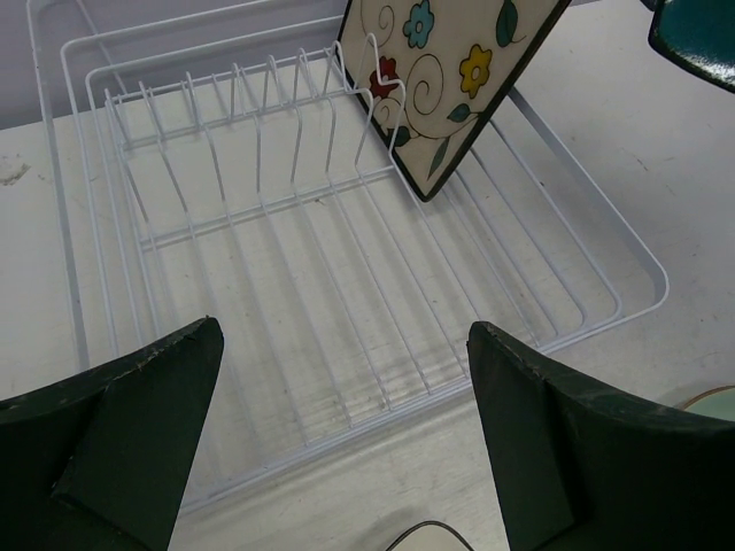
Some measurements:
the spot at pixel column 712, row 215 camera range (inches): 16.4
camera-to-spot at pixel column 489, row 483 distance (inches): 12.0
the spot at pixel column 30, row 387 distance from the spot at pixel column 579, row 467 (inches): 14.1
estimated depth of the spot at pixel column 404, row 350 (inches): 13.4
